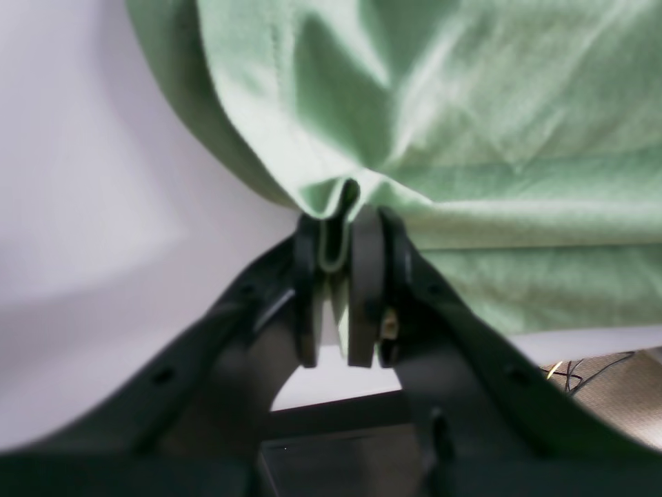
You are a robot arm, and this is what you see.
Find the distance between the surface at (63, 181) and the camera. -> Approximately 13.9 centimeters.
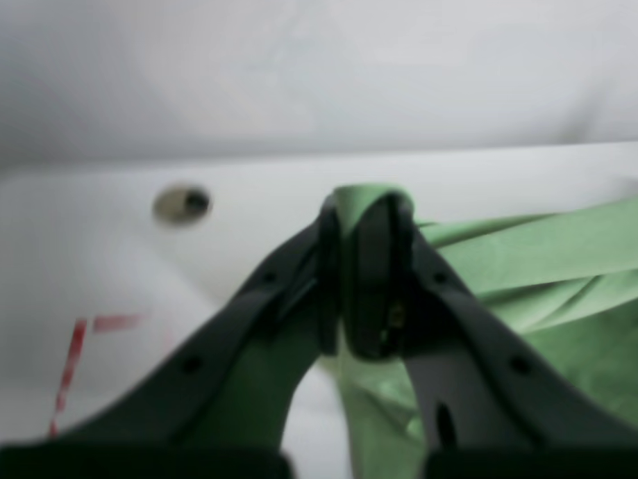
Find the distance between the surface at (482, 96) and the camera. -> Approximately 49.3 centimeters.
